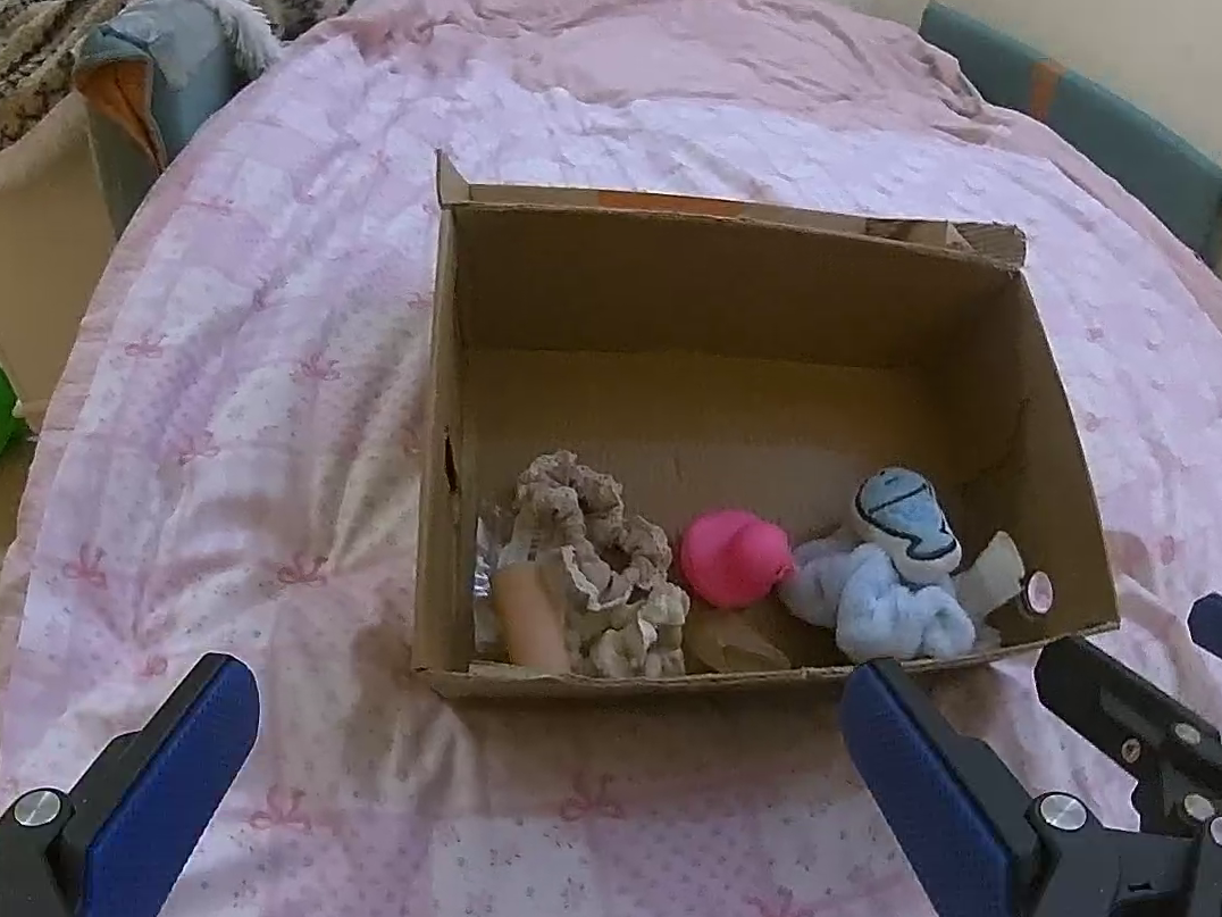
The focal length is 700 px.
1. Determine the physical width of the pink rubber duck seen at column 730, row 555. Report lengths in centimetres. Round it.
Approximately 5 centimetres
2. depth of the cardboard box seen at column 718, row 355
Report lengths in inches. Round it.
Approximately 15 inches
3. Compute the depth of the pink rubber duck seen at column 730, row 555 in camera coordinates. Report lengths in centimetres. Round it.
Approximately 29 centimetres
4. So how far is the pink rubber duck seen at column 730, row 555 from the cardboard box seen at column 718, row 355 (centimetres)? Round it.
Approximately 13 centimetres
